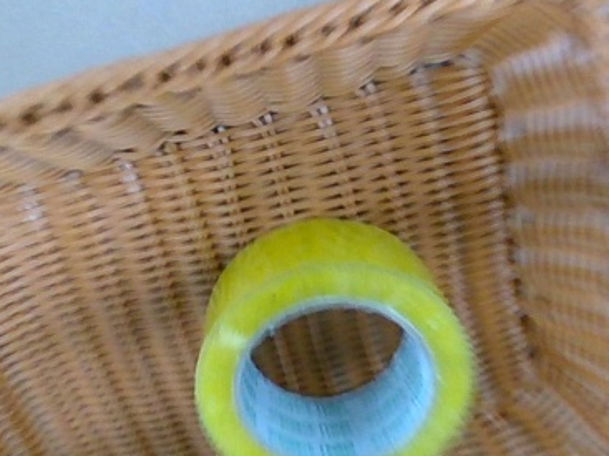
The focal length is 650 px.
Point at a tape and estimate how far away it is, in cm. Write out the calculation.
Location: (341, 448)
Edges: (199, 360), (472, 360)
Size in pixels = 472 - 199 = 273 px
Physical size ≈ 10.6 cm
Distance from the camera = focal length · physical size / size in pixels = 650 · 10.6 / 273 = 25.2 cm
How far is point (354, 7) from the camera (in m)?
0.20
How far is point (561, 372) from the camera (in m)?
0.30
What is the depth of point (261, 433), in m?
0.27
